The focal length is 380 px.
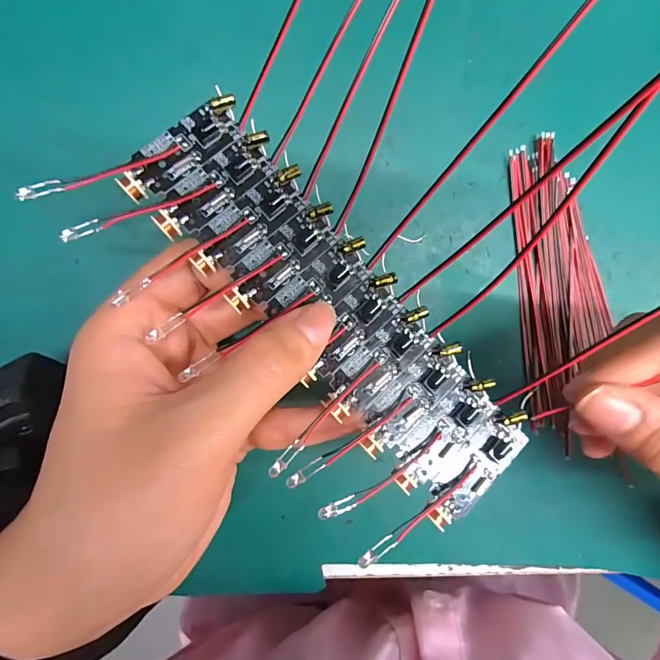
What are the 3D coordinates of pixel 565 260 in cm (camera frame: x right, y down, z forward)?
(11.5, -3.4, 18.7)

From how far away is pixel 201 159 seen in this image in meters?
0.125

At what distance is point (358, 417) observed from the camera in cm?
12.5

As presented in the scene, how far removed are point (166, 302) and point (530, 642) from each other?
228 mm

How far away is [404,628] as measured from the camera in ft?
0.620

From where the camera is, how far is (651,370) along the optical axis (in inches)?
4.28

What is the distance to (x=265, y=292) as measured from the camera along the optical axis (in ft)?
0.406

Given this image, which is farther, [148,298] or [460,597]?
[460,597]

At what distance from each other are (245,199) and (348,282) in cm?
4.3

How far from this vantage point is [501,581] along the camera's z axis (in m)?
0.311

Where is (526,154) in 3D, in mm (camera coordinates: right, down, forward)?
(91, -82, 178)

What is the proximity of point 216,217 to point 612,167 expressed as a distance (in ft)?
0.665

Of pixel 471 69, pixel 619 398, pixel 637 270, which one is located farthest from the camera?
pixel 637 270

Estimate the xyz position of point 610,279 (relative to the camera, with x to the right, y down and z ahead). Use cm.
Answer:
(14.2, -2.6, 19.4)

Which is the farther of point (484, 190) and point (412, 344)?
point (484, 190)

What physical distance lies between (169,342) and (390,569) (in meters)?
0.166

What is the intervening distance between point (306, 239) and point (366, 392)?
0.179ft

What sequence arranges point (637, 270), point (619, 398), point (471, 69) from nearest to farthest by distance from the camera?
point (619, 398) → point (471, 69) → point (637, 270)

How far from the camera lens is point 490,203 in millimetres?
181

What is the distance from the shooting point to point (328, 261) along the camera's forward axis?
129 mm

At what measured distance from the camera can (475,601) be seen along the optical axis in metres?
0.216

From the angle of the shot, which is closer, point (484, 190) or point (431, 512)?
point (431, 512)

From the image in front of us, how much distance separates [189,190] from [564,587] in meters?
0.419
